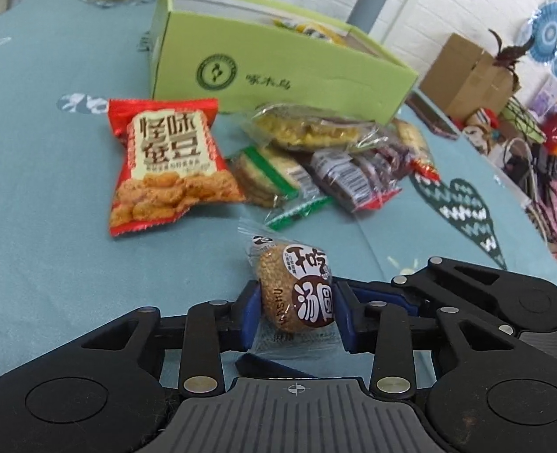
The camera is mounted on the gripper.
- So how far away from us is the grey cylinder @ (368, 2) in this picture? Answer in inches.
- ~22 inches.
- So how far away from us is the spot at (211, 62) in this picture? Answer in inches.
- ~10 inches.
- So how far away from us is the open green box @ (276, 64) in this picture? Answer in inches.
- ~10 inches.
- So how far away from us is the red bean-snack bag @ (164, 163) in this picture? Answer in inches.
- ~7 inches.
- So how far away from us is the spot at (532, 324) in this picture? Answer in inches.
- ~4 inches.
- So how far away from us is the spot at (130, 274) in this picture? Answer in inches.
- ~6 inches.
